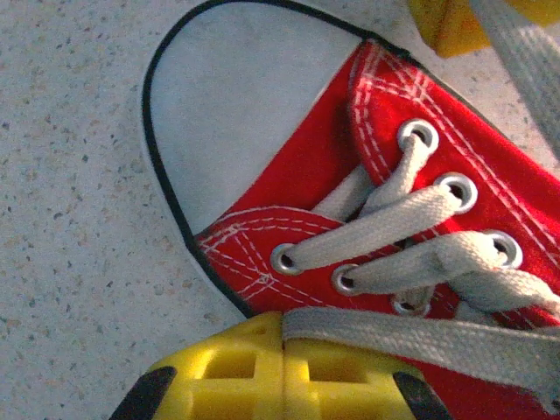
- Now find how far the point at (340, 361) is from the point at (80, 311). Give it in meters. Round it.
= 0.11
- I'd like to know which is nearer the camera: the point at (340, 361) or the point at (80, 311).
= point at (340, 361)
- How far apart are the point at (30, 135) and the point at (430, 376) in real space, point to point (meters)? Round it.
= 0.17
